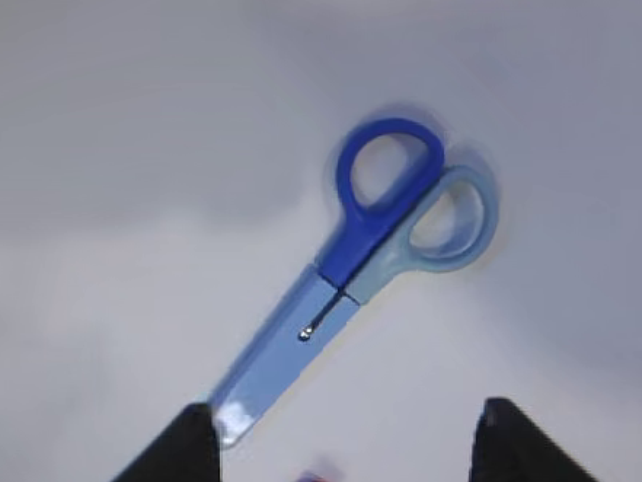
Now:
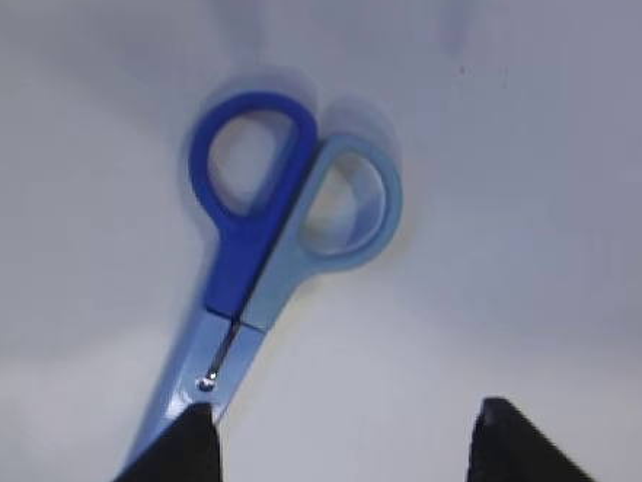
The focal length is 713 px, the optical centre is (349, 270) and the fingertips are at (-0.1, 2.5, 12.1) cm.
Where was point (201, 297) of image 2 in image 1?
[319, 263]
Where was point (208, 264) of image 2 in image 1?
[329, 240]
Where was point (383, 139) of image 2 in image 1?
[492, 177]
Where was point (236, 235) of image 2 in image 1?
[358, 223]
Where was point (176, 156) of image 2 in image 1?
[328, 153]
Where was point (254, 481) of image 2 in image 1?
[316, 424]
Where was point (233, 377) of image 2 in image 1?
[325, 336]
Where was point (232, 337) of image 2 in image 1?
[334, 302]
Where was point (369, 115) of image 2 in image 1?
[485, 158]
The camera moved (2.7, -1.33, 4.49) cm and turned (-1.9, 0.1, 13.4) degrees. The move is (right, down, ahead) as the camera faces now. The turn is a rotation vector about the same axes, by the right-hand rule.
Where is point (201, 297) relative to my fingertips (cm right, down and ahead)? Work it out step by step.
Same point in image 1: (319, 263)
Lens distortion: small
Corrected for the turn = (319, 263) rotated by (1.9, -0.1, -13.4) degrees = (314, 247)
Parallax in x = 314 - 201 = 113 px
Pixels from centre = 314 - 349 = -35 px
Depth = (focal length · move right - pixels from centre · move ahead) / parallax = (713 · 2.7 - (-35) · 4.49) / 113 = (1925.1 - (-157.15)) / 113 = 2082.25 / 113 = 18.4 cm
Right of the camera = (x - centre x) · depth / focal length = (201 - 349) · 18.4 / 713 = -3.8 cm
Down from the camera = (y - centre y) · depth / focal length = (297 - 270) · 18.4 / 713 = 0.7 cm
From the fingertips = (right, down, depth) - fingertips = (-3.8, 0.7, 18.4) - (-0.1, 2.5, 12.1) = (-3.7, -1.8, 6.3) cm
Is that point where the fingertips would close? no
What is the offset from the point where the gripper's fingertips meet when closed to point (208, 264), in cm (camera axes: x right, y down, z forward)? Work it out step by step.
Same point in image 1: (329, 240)
Lens distortion: small
Corrected for the turn = (329, 240) rotated by (1.9, -0.1, -13.4) degrees = (319, 222)
Parallax in x = 319 - 208 = 111 px
Pixels from centre = 319 - 349 = -30 px
Depth = (focal length · move right - pixels from centre · move ahead) / parallax = (713 · 2.7 - (-30) · 4.49) / 111 = (1925.1 - (-134.7)) / 111 = 2059.8 / 111 = 18.6 cm
Right of the camera = (x - centre x) · depth / focal length = (208 - 349) · 18.6 / 713 = -3.7 cm
Down from the camera = (y - centre y) · depth / focal length = (264 - 270) · 18.6 / 713 = -0.2 cm
From the fingertips = (right, down, depth) - fingertips = (-3.7, -0.2, 18.6) - (-0.1, 2.5, 12.1) = (-3.6, -2.7, 6.5) cm
Is that point where the fingertips would close? no
